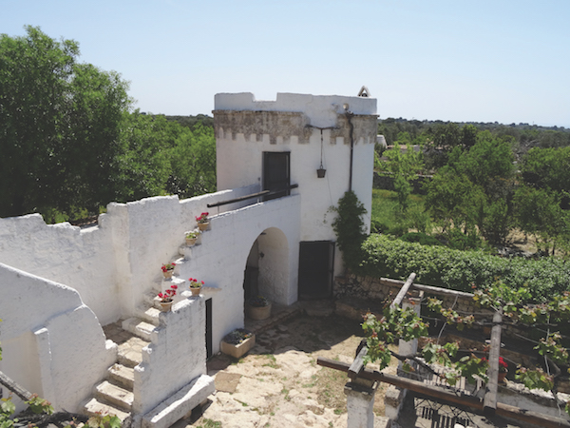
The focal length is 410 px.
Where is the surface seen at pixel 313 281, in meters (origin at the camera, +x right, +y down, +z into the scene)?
(1.05, 2.43, 14.85)

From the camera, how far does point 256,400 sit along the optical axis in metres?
9.11

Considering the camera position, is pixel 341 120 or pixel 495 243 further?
pixel 495 243

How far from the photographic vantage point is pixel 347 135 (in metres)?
13.5

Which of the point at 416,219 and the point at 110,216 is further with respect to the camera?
the point at 416,219

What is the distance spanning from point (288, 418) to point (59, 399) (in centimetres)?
443

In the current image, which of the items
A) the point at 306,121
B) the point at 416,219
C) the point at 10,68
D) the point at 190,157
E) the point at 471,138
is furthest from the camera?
the point at 471,138

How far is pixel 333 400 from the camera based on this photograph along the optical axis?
9.43 m

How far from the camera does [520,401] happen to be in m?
9.23

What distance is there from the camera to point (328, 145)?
528 inches

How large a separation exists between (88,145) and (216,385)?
7809mm

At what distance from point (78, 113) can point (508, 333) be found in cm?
1411

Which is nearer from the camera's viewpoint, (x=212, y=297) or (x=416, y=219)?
(x=212, y=297)

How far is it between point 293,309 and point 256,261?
215cm

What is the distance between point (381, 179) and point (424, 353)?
122ft

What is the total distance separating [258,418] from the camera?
854cm

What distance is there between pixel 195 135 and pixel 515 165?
80.1 ft

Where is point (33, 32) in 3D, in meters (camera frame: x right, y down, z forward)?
(-6.92, -4.98, 11.27)

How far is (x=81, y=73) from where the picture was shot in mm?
12180

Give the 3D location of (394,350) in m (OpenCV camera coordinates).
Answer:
(3.15, 3.91, 11.74)

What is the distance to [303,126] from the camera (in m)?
13.0

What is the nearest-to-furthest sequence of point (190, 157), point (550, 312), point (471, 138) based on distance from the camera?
point (550, 312) < point (190, 157) < point (471, 138)

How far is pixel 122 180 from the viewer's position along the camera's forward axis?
1248cm
